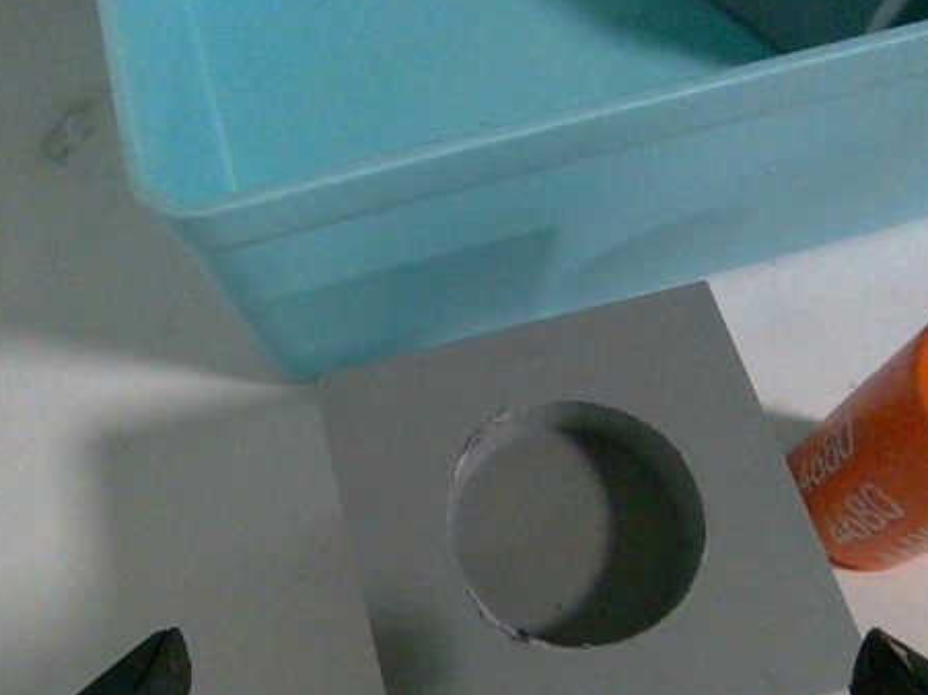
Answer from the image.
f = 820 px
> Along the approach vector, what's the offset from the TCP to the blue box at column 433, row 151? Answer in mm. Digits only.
94
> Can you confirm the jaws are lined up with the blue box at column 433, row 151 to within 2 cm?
No.
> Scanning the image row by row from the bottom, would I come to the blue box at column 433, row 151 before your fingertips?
No.
